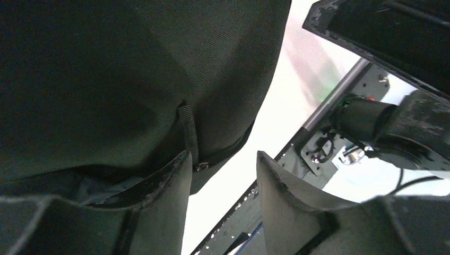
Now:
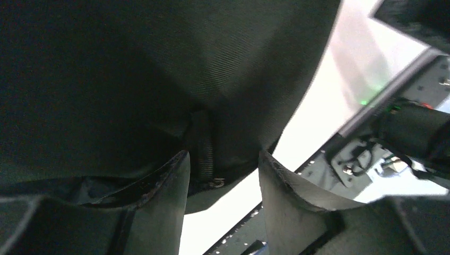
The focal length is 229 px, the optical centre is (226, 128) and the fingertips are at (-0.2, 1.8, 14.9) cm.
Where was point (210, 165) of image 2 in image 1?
[196, 152]
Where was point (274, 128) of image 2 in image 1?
[247, 117]
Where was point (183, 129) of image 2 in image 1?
[171, 121]
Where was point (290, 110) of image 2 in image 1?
[258, 101]
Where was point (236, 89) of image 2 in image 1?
[213, 87]
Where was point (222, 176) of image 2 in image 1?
[207, 160]
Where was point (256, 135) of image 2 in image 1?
[233, 124]
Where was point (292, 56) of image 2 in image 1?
[255, 59]
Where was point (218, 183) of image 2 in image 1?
[204, 167]
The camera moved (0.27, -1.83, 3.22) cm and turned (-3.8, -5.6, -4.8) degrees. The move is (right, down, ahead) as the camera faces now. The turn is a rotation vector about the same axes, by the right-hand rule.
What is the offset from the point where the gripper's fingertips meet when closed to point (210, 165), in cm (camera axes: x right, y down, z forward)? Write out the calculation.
In image 1: (196, 152)
Lens distortion: small
Without the rotation = (196, 152) rotated by (3.8, 5.6, 4.8) degrees = (217, 135)
Disparity in y = 135 - 165 = -30 px
Pixels from centre = 135 - 128 = 7 px
Depth = (focal length * move down - pixels from centre * move ahead) / disparity = (229 * (-1.83) - 7 * 3.22) / (-30) = (-419.07 - 22.54) / (-30) = -441.61 / (-30) = 14.7 cm
Right of the camera = (x - centre x) * depth / focal length = (210 - 226) * 14.7 / 229 = -1.0 cm
Down from the camera = (y - centre y) * depth / focal length = (165 - 128) * 14.7 / 229 = 2.4 cm
From the fingertips = (right, down, depth) - fingertips = (-1.0, 2.4, 14.7) - (-0.2, 1.8, 14.9) = (-0.8, 0.6, -0.2) cm
Would the fingertips close on that exact spot? yes
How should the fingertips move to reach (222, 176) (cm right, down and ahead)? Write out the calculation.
In image 1: (207, 160)
Lens distortion: small
Without the rotation = (207, 160) rotated by (3.8, 5.6, 4.8) degrees = (228, 144)
Disparity in y = 144 - 176 = -32 px
Pixels from centre = 144 - 128 = 16 px
Depth = (focal length * move down - pixels from centre * move ahead) / disparity = (229 * (-1.83) - 16 * 3.22) / (-32) = (-419.07 - 51.52) / (-32) = -470.59 / (-32) = 14.7 cm
Right of the camera = (x - centre x) * depth / focal length = (222 - 226) * 14.7 / 229 = -0.3 cm
Down from the camera = (y - centre y) * depth / focal length = (176 - 128) * 14.7 / 229 = 3.1 cm
From the fingertips = (right, down, depth) - fingertips = (-0.3, 3.1, 14.7) - (-0.2, 1.8, 14.9) = (-0.1, 1.3, -0.2) cm
Would the fingertips close on that exact spot? yes
